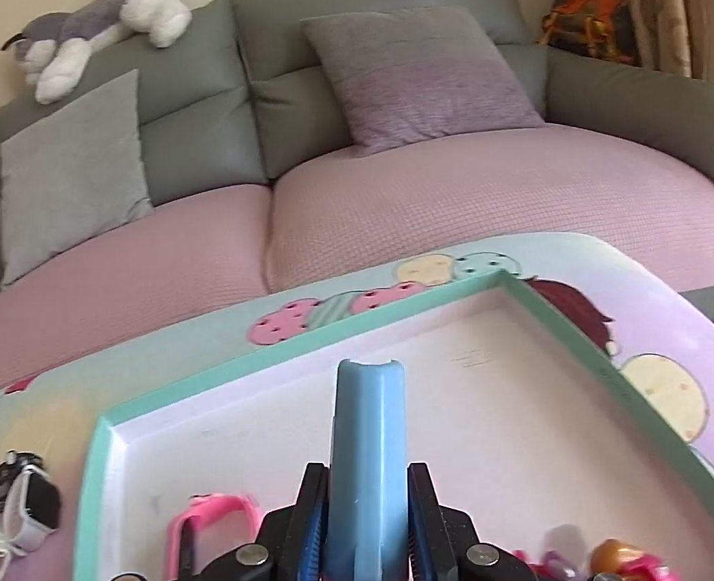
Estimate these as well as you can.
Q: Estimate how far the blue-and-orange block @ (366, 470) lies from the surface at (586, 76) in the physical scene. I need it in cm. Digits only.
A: 110
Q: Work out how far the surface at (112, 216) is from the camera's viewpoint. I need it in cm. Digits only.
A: 73
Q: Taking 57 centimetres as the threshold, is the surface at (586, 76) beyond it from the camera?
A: Yep
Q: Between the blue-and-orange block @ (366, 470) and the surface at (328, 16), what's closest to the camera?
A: blue-and-orange block @ (366, 470)
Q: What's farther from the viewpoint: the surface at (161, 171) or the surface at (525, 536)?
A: surface at (161, 171)
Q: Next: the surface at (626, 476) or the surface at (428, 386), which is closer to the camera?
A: surface at (626, 476)
